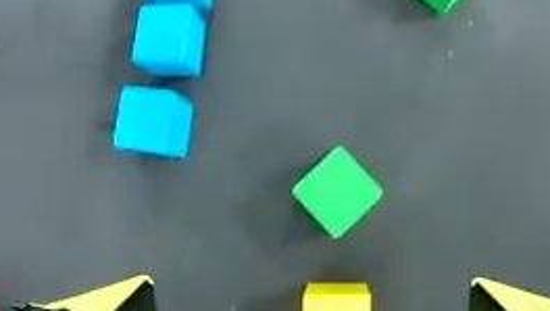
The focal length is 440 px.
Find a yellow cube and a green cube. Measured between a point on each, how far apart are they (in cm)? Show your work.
Yellow cube: at (338, 307), depth ~ 18.4 cm
Green cube: at (338, 188), depth ~ 19.4 cm
Offset in the image plane ~ 5.3 cm
Depth offset = 19.4 - 18.4 = 1.0 cm
Straight-line distance = sqrt(offset in the image plane**2 + depth offset**2) = sqrt(5.3**2 + 1.0**2) = 5.4 cm
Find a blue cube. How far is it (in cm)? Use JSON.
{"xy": [153, 124], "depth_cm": 20.3}
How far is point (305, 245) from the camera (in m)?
0.22
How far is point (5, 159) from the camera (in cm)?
23.4
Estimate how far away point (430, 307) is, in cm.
20.9
